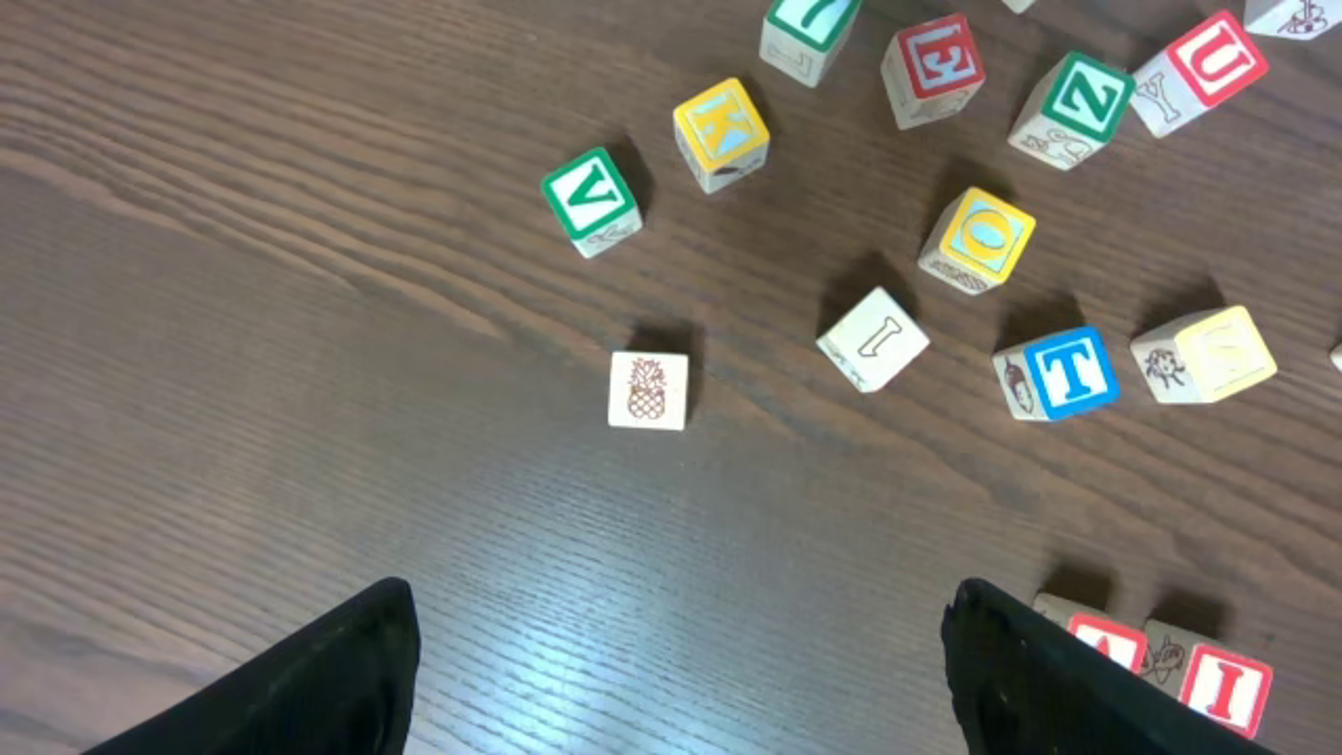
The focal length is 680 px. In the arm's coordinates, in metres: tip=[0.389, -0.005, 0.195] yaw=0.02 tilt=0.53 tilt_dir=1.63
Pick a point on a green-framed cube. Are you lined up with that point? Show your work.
Green-framed cube: pixel (590, 196)
Going straight down, the gripper lands at: (683, 489)
Gap right in the picture ~ -0.039 m
Gap up in the picture ~ 0.120 m
Picture right, in the arm's axes = (cos(yaw), sin(yaw)) = (cos(0.02), sin(0.02)) = (1.000, 0.020)
Picture up, in the arm's axes = (-sin(yaw), cos(yaw)) = (-0.020, 1.000)
Move = gap right * picture right + gap up * picture up = -0.039 * (1.000, 0.020) + 0.120 * (-0.020, 1.000) = (-0.041, 0.119) m
Goal = tip + move = (0.389, -0.005) + (-0.041, 0.119) = (0.348, 0.114) m
Distance to move = sqrt((-0.041)**2 + 0.119**2) = 0.126 m
Lined up (within 0.02 m)? 0.126 >= 0.02, so no
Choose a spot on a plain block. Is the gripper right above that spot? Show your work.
Plain block: pixel (873, 342)
Going straight down, the gripper lands at: (683, 489)
Gap right in the picture ~ 0.073 m
Gap up in the picture ~ 0.062 m
Picture right, in the arm's axes = (cos(yaw), sin(yaw)) = (cos(0.02), sin(0.02)) = (1.000, 0.020)
Picture up, in the arm's axes = (-sin(yaw), cos(yaw)) = (-0.020, 1.000)
Move = gap right * picture right + gap up * picture up = 0.073 * (1.000, 0.020) + 0.062 * (-0.020, 1.000) = (0.072, 0.063) m
Goal = tip + move = (0.389, -0.005) + (0.072, 0.063) = (0.461, 0.058) m
Distance to move = sqrt(0.072**2 + 0.063**2) = 0.096 m
Lined up (within 0.02 m)? 0.096 >= 0.02, so no
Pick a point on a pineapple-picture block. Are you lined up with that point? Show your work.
Pineapple-picture block: pixel (651, 376)
Going straight down, the gripper lands at: (683, 489)
Gap right in the picture ~ -0.013 m
Gap up in the picture ~ 0.047 m
Picture right, in the arm's axes = (cos(yaw), sin(yaw)) = (cos(0.02), sin(0.02)) = (1.000, 0.020)
Picture up, in the arm's axes = (-sin(yaw), cos(yaw)) = (-0.020, 1.000)
Move = gap right * picture right + gap up * picture up = -0.013 * (1.000, 0.020) + 0.047 * (-0.020, 1.000) = (-0.014, 0.047) m
Goal = tip + move = (0.389, -0.005) + (-0.014, 0.047) = (0.375, 0.042) m
Distance to move = sqrt((-0.014)**2 + 0.047**2) = 0.049 m
Lined up (within 0.02 m)? 0.049 >= 0.02, so no
